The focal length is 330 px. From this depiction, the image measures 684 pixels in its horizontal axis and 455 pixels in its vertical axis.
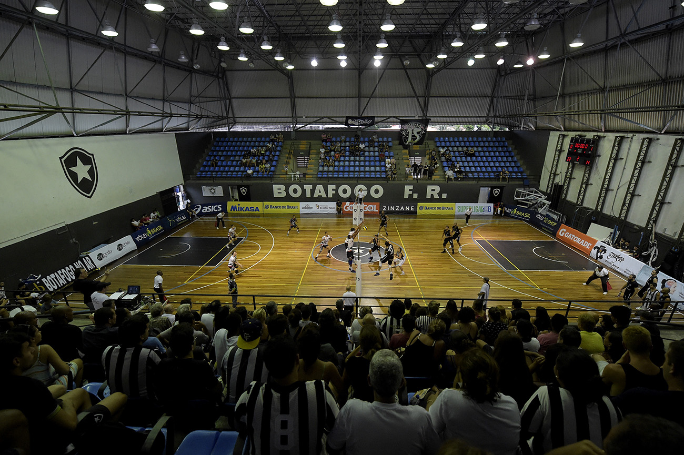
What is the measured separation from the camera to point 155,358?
3.38m

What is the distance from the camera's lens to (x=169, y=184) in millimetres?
25938

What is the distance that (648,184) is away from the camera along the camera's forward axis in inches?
667

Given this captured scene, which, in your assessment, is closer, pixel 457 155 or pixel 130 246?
pixel 130 246

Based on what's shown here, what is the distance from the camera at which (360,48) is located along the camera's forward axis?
2238 cm

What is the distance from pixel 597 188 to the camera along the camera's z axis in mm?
20359

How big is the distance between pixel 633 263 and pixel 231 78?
1281 inches

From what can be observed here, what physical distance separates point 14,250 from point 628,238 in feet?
97.8

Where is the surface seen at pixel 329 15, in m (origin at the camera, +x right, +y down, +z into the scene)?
(-0.85, -14.63, 22.66)

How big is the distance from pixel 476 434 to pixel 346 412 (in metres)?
0.95

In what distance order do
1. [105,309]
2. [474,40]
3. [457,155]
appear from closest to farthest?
1. [105,309]
2. [474,40]
3. [457,155]

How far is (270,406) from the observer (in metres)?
2.37

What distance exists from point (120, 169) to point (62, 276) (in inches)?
313

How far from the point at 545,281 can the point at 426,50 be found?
22.4 metres

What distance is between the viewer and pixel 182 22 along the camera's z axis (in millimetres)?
22391

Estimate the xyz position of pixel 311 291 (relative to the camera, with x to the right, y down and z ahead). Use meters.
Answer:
(-1.30, 2.73, 14.09)

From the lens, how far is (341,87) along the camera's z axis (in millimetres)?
30469

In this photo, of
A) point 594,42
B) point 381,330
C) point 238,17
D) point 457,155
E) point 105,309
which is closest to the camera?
point 105,309

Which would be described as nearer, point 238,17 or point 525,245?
point 238,17

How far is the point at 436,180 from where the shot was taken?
88.7 feet

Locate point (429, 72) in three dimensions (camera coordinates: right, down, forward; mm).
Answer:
(7791, -13840, 29375)

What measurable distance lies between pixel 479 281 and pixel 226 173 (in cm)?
2246

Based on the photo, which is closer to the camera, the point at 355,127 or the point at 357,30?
the point at 357,30
